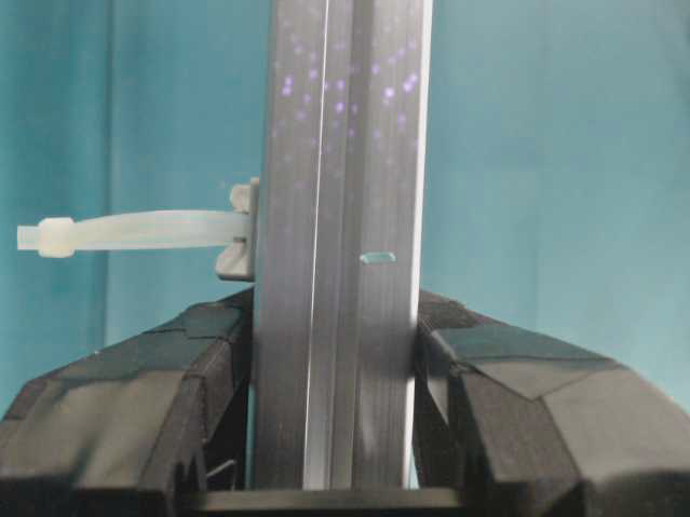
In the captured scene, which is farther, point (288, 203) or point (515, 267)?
point (515, 267)

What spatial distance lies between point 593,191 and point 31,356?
17.68 inches

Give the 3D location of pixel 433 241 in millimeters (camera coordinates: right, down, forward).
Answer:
(70, -14, 542)

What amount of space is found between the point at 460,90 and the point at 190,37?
0.706 ft

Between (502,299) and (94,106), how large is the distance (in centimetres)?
34.8

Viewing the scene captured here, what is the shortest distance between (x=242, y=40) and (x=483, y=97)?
193 mm

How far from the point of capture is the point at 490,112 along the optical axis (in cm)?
54.0

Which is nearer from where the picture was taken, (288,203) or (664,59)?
(288,203)

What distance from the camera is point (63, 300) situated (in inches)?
20.42

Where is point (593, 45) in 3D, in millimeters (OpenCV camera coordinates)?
(195, -167, 541)

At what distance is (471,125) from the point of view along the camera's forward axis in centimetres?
54.0

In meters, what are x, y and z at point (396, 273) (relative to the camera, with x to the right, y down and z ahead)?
(0.009, 0.003, 0.114)

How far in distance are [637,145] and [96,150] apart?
0.42 metres

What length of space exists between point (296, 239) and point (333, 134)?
0.060 ft

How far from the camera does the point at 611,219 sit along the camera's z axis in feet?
1.77

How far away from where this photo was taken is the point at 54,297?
1.696ft

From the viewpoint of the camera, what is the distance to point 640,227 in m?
0.54

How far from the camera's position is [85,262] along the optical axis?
0.52 meters

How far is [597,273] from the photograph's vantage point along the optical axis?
21.26 inches

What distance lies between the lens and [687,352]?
541mm

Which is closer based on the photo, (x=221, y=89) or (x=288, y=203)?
(x=288, y=203)
